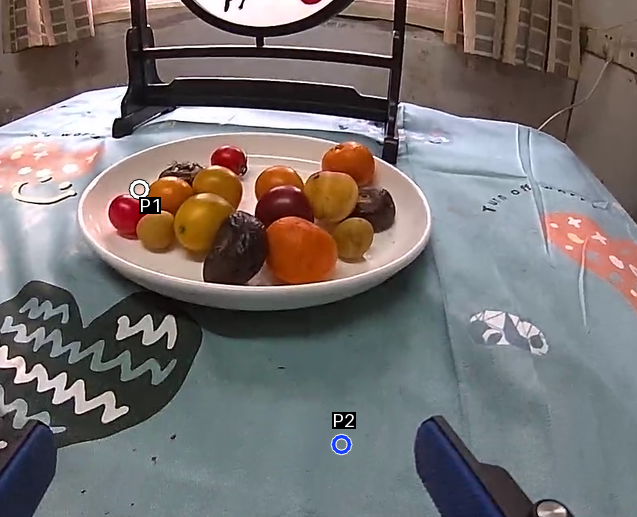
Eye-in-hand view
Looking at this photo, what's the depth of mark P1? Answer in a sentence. Relative to the camera, mark P1 sits at a depth of 0.344 m.
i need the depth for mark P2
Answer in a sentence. Mark P2 lies at roughly 0.177 m from the camera.
